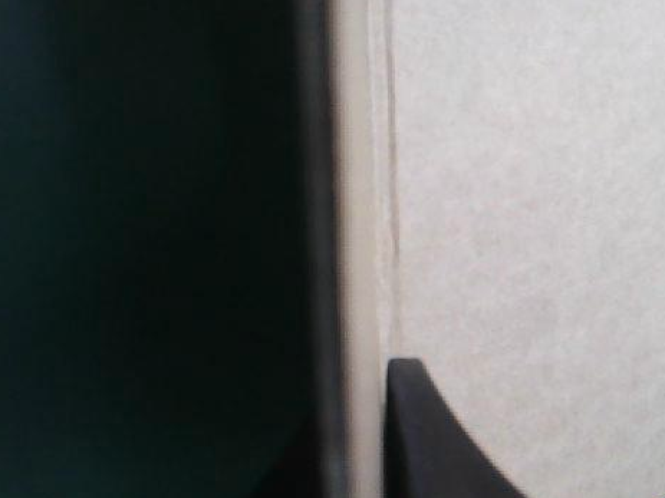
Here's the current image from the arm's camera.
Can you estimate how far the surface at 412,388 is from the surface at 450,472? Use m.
My estimate is 0.023 metres.

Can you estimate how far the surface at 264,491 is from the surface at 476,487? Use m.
My estimate is 0.023 metres.

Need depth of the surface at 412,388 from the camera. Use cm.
I'd estimate 10.4 centimetres.

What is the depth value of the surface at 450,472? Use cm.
The surface at 450,472 sits about 8.2 centimetres away.

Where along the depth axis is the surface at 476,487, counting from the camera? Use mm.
The surface at 476,487 sits about 78 millimetres away.

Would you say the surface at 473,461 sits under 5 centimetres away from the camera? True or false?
false

